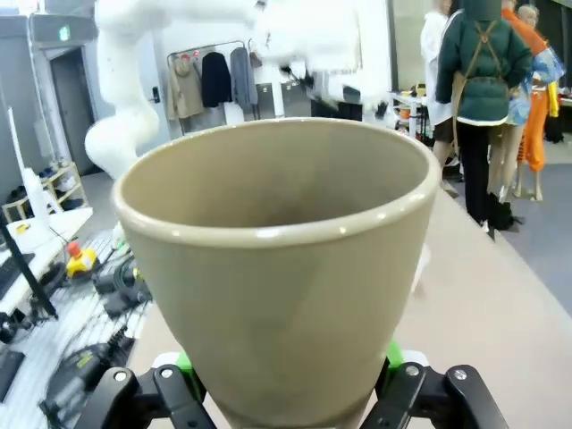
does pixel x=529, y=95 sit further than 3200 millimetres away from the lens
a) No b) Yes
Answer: a
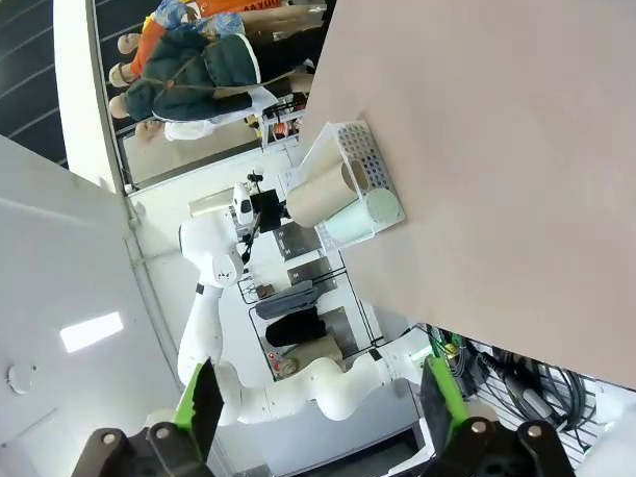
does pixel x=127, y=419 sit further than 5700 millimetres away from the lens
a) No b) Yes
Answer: a
